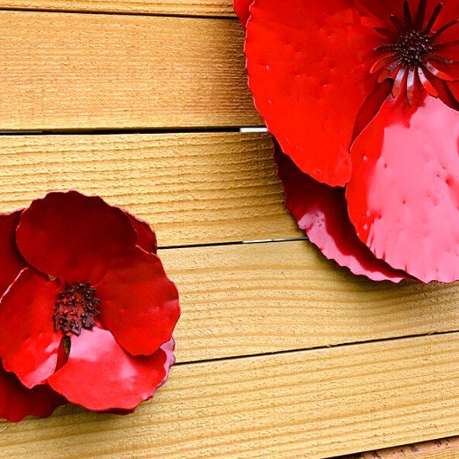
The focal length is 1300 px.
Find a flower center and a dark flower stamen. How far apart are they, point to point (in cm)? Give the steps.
Flower center: pixel (416, 51), depth ≈ 157.9 cm
Dark flower stamen: pixel (75, 309), depth ≈ 140.4 cm
Difference across the image ≈ 47.0 cm
Depth difference = 157.9 - 140.4 = 17.5 cm
Straight-line distance = sqrt(difference across the image^2 + depth difference^2) = sqrt(47.0^2 + 17.5^2) = 50.2 cm
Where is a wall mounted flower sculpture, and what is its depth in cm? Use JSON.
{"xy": [425, 58], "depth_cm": 158.0}
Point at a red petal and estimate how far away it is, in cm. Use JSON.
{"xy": [311, 57], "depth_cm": 150.2}
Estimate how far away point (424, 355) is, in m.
1.594
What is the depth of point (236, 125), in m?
1.538
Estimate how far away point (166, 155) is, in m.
1.502
